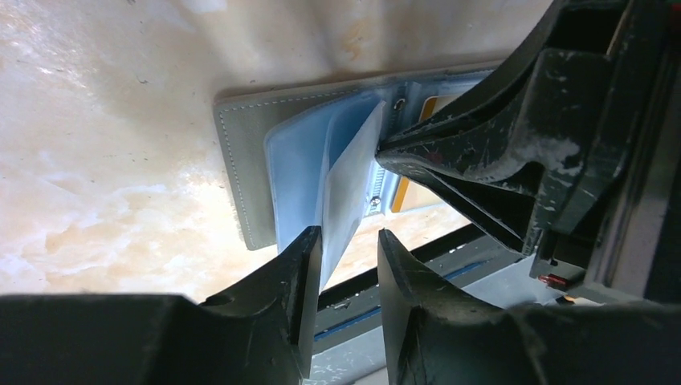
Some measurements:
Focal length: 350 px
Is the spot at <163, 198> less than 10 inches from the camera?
yep
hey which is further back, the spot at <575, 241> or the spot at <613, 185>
the spot at <575, 241>
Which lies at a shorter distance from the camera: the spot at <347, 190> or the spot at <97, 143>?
the spot at <97, 143>
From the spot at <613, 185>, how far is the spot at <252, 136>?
5.0 inches
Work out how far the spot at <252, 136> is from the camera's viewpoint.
5.9 inches
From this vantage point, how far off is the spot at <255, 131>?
5.8 inches
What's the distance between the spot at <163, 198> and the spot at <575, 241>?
6.3 inches
